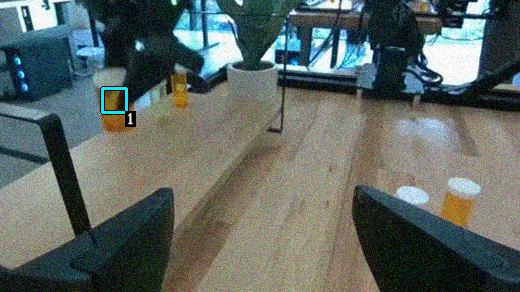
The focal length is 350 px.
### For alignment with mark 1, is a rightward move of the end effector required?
No.

